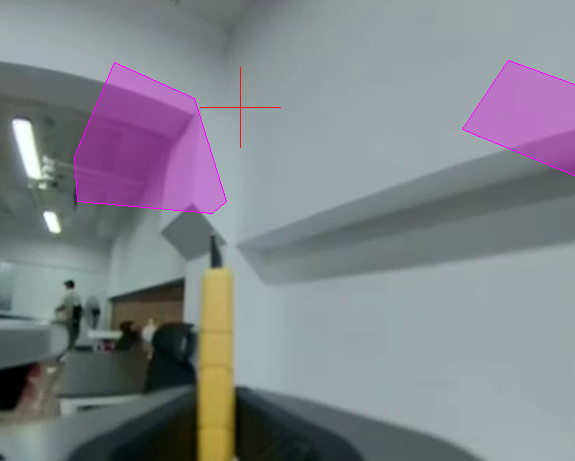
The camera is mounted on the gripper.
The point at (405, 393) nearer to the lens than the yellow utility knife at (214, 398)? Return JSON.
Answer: {"result": false}
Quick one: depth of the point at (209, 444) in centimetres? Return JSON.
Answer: {"result_cm": 7.0}
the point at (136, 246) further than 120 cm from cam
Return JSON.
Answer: {"result": true}
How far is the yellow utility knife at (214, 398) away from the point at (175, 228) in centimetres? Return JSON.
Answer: {"result_cm": 98.5}
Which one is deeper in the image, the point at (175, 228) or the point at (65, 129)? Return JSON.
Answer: {"result": "point at (65, 129)"}
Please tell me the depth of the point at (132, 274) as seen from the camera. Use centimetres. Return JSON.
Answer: {"result_cm": 245.1}
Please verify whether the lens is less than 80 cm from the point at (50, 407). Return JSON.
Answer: {"result": false}
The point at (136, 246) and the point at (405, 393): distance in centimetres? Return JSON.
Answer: {"result_cm": 295.7}
